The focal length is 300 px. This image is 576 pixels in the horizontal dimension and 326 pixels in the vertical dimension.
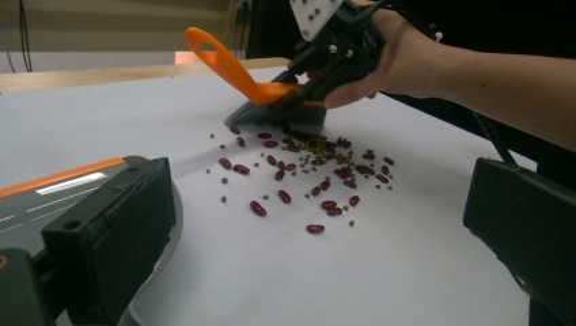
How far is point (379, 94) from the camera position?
0.64 metres

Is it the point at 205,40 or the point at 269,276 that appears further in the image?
the point at 205,40

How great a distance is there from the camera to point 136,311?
0.535 feet

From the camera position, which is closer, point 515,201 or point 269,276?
point 515,201

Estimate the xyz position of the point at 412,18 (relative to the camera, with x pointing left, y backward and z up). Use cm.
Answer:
(-12.6, -29.8, 14.7)

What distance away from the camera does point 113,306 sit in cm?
6.1

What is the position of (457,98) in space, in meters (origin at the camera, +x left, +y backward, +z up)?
(-0.179, -0.311, 0.068)

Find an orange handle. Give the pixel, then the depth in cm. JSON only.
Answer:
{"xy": [234, 67], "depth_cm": 27.3}

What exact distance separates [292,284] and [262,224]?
5.7cm

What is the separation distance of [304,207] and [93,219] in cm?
22.3

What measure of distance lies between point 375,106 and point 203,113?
13.28 inches

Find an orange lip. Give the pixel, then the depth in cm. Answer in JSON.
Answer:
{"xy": [61, 175], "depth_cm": 22.8}

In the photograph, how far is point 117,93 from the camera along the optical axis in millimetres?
370

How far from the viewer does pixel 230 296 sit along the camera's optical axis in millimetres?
184

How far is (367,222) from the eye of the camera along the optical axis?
0.28 m

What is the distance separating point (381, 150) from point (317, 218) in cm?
19.3

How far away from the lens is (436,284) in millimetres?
231

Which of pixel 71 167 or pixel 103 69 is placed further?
pixel 103 69

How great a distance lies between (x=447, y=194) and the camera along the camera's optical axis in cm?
35.0
